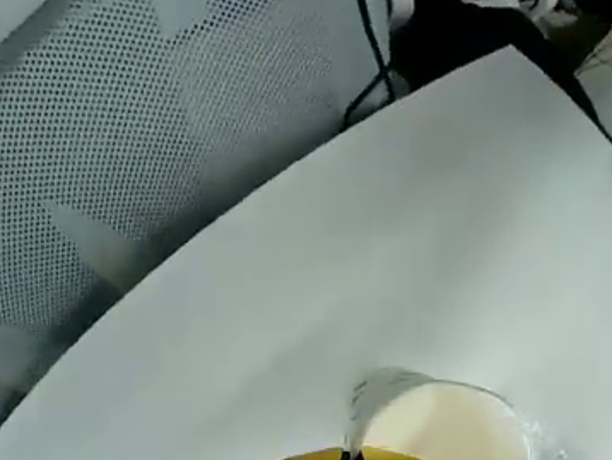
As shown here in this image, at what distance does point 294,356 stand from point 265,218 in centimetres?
8.6

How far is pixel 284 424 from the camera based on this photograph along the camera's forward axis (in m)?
0.177

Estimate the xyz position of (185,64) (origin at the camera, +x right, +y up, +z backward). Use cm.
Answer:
(-7.0, 9.7, -18.4)

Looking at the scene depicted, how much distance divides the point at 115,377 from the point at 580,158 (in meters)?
0.416

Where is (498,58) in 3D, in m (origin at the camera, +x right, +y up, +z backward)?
(0.192, 0.189, -0.311)

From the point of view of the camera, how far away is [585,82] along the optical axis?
4.012 feet

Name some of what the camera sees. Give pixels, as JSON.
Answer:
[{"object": "pale cup", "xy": [448, 438]}]

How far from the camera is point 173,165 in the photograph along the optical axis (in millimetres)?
222

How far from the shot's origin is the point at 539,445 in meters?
0.170

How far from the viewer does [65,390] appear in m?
0.176

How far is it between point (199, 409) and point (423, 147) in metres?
0.230

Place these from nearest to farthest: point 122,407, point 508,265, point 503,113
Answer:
point 122,407
point 508,265
point 503,113

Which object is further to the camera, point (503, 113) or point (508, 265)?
point (503, 113)

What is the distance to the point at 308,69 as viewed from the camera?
0.233 m

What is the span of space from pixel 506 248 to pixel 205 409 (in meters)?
0.222

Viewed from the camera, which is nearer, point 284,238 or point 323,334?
point 323,334

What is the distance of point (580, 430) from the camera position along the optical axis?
173 millimetres

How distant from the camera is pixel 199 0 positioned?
0.164 metres
